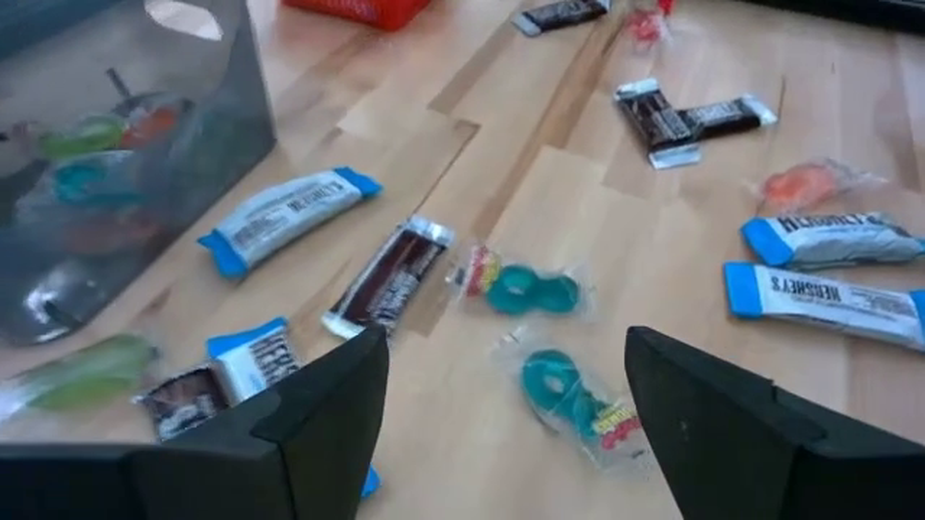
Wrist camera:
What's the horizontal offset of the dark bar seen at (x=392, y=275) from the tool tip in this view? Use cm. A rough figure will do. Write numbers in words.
left: five centimetres
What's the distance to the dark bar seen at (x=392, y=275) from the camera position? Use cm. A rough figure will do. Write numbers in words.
twenty-three centimetres
